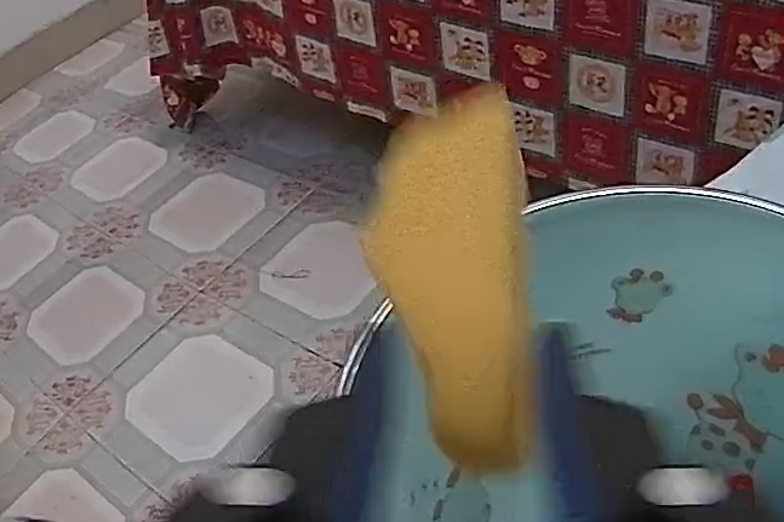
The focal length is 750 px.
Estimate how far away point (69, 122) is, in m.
1.627
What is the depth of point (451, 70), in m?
1.036
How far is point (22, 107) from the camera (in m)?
1.729
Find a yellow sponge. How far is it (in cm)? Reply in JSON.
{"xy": [444, 227], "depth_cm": 13.8}
